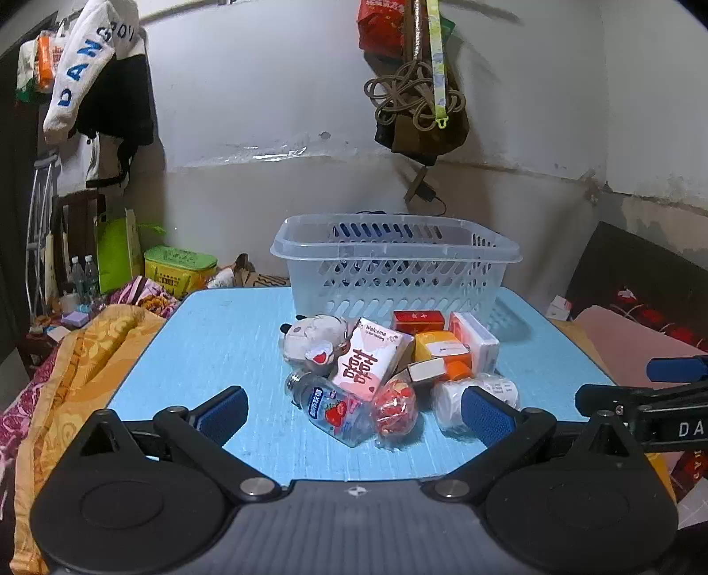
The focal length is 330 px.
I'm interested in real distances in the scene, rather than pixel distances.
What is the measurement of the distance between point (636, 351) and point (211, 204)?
57.90 inches

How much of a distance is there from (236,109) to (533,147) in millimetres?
1124

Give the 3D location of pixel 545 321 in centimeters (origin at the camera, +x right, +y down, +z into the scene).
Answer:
(31.0, 1.2, 46.7)

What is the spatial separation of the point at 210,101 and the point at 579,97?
1470mm

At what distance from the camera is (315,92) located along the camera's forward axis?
95.2cm

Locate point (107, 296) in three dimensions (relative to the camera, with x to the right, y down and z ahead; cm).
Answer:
(-89.8, -6.3, 95.8)

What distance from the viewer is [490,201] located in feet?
3.69

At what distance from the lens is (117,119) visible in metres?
0.74

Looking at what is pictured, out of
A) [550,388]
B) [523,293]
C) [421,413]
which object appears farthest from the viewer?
[523,293]

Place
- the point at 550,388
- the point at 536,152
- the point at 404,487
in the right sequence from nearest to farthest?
the point at 404,487, the point at 550,388, the point at 536,152

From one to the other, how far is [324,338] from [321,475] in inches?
5.05

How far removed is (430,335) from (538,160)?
3.729 feet

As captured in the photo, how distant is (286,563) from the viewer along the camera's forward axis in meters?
0.04

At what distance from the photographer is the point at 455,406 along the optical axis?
0.25 m

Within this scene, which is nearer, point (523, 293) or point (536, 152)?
point (536, 152)

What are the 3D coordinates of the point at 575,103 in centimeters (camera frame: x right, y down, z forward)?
(91.4, -86.7, 91.6)

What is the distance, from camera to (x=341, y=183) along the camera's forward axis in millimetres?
1099

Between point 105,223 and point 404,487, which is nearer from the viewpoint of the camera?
point 404,487

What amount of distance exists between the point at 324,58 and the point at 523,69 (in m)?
0.76

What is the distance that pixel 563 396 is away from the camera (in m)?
0.30

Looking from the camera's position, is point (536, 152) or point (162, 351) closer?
point (162, 351)

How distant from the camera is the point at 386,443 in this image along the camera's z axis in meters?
0.26

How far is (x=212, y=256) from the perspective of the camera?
46.45 inches
